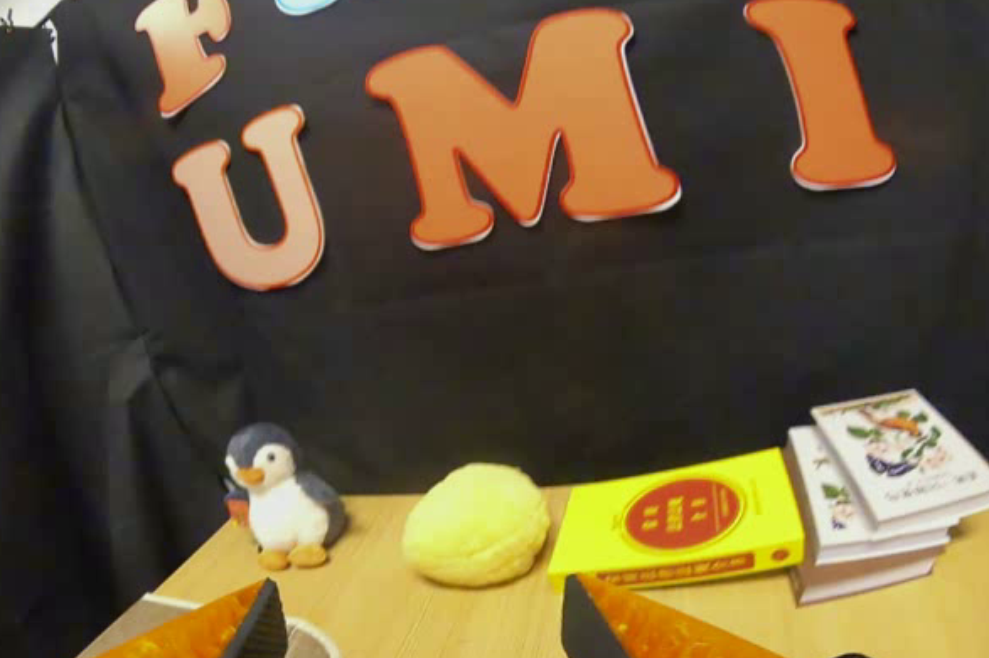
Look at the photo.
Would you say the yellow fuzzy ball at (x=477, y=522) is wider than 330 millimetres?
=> no
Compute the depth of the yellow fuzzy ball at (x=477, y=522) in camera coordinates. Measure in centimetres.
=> 55.6 centimetres
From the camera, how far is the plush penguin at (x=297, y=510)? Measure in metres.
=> 0.693 metres
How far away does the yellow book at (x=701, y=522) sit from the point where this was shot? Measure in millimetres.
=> 474 millimetres
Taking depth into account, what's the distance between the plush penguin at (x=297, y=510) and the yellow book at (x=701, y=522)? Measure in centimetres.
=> 49.3 centimetres
